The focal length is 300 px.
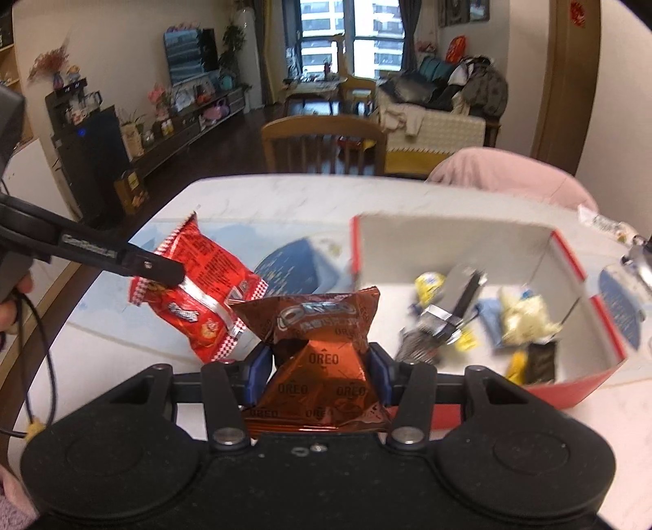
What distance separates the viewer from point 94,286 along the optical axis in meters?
0.44

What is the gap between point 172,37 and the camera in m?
2.34

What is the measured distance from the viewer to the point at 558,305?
0.984 ft

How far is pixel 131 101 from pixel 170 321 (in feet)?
10.38

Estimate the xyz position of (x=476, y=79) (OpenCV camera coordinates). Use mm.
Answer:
(1026, -1305, 1476)

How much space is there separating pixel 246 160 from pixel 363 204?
2.40 m

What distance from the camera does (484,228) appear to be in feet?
1.09

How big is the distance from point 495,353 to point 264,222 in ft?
1.39

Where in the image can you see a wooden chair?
[322,143]

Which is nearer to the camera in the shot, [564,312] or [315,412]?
[315,412]

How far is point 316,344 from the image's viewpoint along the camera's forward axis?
0.11m

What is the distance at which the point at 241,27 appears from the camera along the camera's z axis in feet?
10.38

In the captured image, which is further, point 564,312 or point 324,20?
point 324,20

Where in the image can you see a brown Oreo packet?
(322, 359)

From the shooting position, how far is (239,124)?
3.61 meters

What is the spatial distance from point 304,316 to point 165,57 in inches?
149.50

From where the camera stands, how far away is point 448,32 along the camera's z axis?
242.6 centimetres

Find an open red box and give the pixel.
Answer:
[571,265]

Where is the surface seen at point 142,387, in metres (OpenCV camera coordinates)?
(-0.053, 0.033, 0.076)

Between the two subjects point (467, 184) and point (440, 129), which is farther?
point (440, 129)
